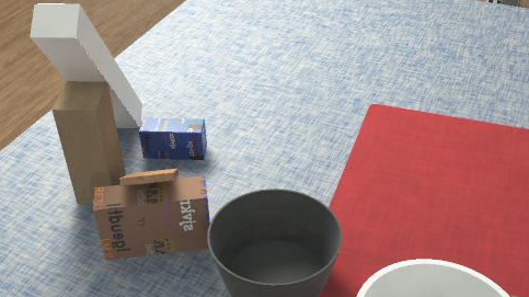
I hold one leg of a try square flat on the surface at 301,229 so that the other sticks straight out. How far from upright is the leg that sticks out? 76 degrees
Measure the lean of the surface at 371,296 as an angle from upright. 4 degrees
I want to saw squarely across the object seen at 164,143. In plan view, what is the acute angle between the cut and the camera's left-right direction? 85 degrees
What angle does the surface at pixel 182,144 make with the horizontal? 90 degrees
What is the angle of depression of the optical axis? 38 degrees
